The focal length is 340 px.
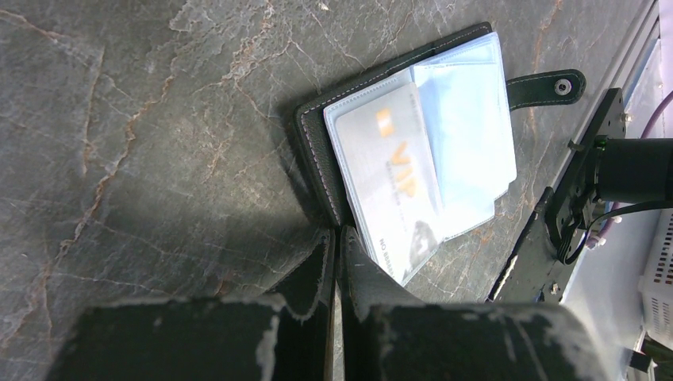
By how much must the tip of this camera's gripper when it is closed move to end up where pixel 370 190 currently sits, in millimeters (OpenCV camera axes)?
(14, -19, 3)

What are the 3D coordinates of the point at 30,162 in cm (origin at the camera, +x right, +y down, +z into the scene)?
(-8.2, -0.8, 8.9)

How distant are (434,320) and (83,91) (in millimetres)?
109

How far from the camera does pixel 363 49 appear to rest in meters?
0.155

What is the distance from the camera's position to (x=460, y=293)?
0.750 feet

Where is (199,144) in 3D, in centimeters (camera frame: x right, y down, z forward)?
(-4.8, -1.6, 11.5)

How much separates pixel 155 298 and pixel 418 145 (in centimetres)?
12.7

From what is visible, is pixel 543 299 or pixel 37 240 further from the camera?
pixel 543 299

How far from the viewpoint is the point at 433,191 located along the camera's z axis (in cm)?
17.9

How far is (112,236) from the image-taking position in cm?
10.3

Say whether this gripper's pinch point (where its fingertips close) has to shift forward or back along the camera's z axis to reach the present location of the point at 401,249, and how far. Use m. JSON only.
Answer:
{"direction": "forward", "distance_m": 0.019}

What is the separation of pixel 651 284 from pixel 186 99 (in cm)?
73.2

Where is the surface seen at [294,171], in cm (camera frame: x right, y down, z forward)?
(-1.9, -0.8, 13.9)

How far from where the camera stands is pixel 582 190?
329 millimetres

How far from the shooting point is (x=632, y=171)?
11.99 inches

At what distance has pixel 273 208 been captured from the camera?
13.5 centimetres

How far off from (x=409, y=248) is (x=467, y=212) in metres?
0.052

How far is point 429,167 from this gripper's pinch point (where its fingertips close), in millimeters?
61

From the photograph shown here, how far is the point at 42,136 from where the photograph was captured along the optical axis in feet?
0.297

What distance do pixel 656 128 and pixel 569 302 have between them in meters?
0.371

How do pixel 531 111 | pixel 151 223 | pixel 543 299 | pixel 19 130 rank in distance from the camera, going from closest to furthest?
pixel 19 130, pixel 151 223, pixel 531 111, pixel 543 299

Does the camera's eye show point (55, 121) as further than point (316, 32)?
No

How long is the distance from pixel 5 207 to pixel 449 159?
175mm

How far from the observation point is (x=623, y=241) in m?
0.480

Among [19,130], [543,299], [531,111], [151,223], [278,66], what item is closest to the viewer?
[19,130]

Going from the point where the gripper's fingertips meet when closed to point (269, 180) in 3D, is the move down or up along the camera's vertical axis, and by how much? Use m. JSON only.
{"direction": "up", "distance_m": 0.023}
